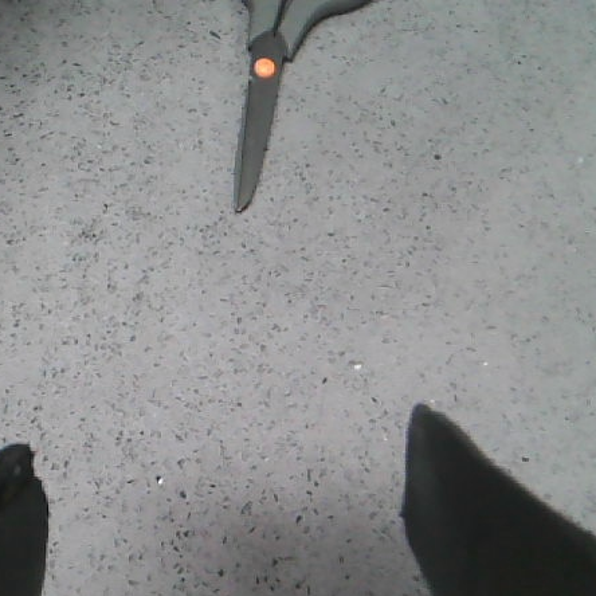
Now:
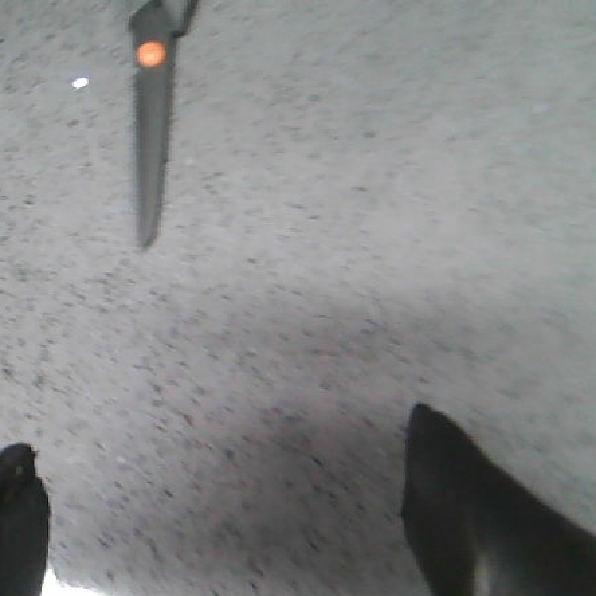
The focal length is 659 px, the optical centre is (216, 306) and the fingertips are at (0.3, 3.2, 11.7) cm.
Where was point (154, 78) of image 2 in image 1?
[264, 87]
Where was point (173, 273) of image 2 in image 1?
[262, 233]
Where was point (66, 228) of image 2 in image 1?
[176, 186]
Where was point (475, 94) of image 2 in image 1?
[527, 141]
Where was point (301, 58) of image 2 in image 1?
[384, 93]
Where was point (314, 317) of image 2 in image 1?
[379, 286]
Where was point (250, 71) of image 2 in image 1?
[342, 96]
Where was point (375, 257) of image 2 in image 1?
[436, 247]
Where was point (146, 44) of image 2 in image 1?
[262, 60]
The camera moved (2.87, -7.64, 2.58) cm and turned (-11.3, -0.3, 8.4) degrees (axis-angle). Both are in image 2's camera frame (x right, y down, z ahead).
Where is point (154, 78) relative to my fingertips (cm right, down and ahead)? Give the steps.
In image 1: (264, 87)
Lens distortion: small
Corrected for the turn = (264, 87) rotated by (11.3, 0.3, -8.4) degrees = (226, -75)
Parallax in y = -75 - 78 = -153 px
Pixels from centre = -75 - 306 = -381 px
Depth = (focal length * move down - pixels from centre * move ahead) / parallax = (659 * (-7.64) - (-381) * 2.58) / (-153) = (-5034.76 - (-982.98)) / (-153) = -4051.78 / (-153) = 26.5 cm
Right of the camera = (x - centre x) * depth / focal length = (154 - 216) * 26.5 / 659 = -2.5 cm
Down from the camera = (y - centre y) * depth / focal length = (78 - 306) * 26.5 / 659 = -9.2 cm
From the fingertips = (right, down, depth) - fingertips = (-2.5, -9.2, 26.5) - (0.3, 3.2, 11.7) = (-2.8, -12.4, 14.8) cm
Between the fingers? no
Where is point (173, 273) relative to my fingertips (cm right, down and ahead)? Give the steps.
In image 1: (262, 233)
Lens distortion: small
Corrected for the turn = (262, 233) rotated by (11.3, 0.3, -8.4) degrees = (246, 91)
Parallax in y = 91 - 273 = -182 px
Pixels from centre = 91 - 306 = -215 px
Depth = (focal length * move down - pixels from centre * move ahead) / parallax = (659 * (-7.64) - (-215) * 2.58) / (-182) = (-5034.76 - (-554.7)) / (-182) = -4480.06 / (-182) = 24.6 cm
Right of the camera = (x - centre x) * depth / focal length = (173 - 216) * 24.6 / 659 = -1.6 cm
Down from the camera = (y - centre y) * depth / focal length = (273 - 306) * 24.6 / 659 = -1.2 cm
From the fingertips = (right, down, depth) - fingertips = (-1.6, -1.2, 24.6) - (0.3, 3.2, 11.7) = (-1.9, -4.4, 12.9) cm
Between the fingers? no
